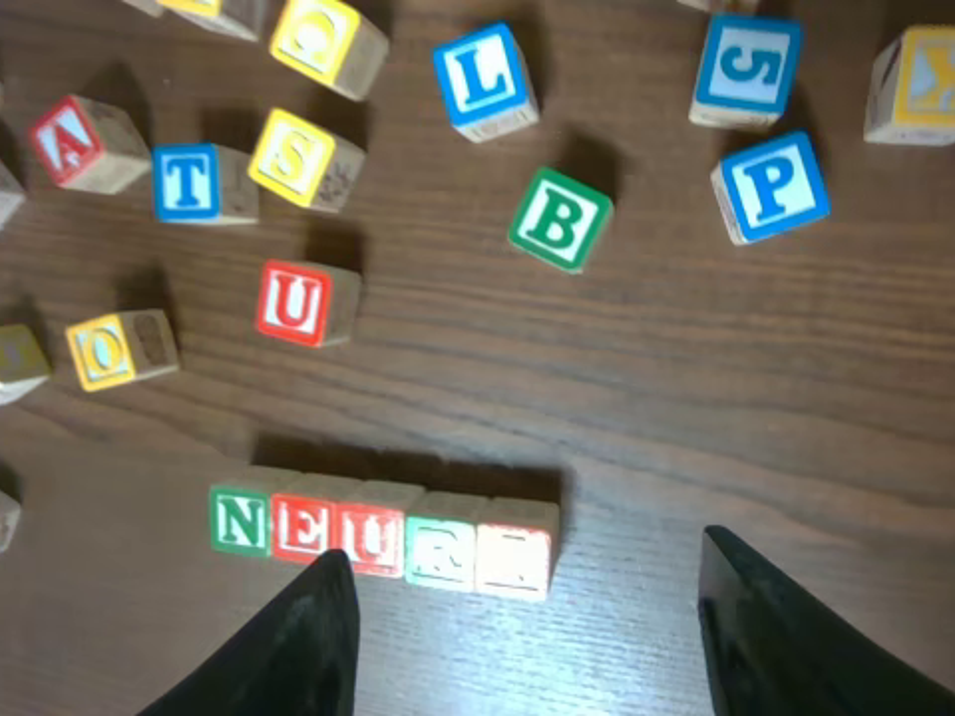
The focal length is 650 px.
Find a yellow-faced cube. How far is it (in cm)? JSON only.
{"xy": [122, 341], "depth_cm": 28.2}
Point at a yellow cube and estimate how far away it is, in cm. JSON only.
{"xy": [329, 42], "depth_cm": 24.6}
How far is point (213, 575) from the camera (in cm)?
32.4
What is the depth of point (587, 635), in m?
0.29
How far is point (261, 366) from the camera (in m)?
0.30
